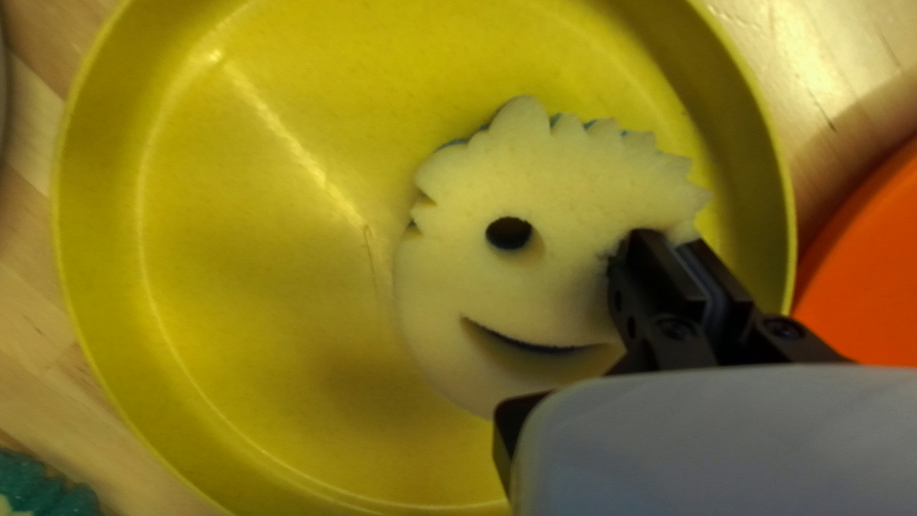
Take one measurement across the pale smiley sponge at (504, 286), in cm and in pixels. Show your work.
True size ≈ 10.1 cm
Opposite edges: (439, 389), (611, 119)
Apparent size = sqrt((611 - 439)^2 + (389 - 119)^2) = 320 px
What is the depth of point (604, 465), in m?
0.066
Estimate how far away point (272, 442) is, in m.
0.223
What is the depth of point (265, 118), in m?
0.176
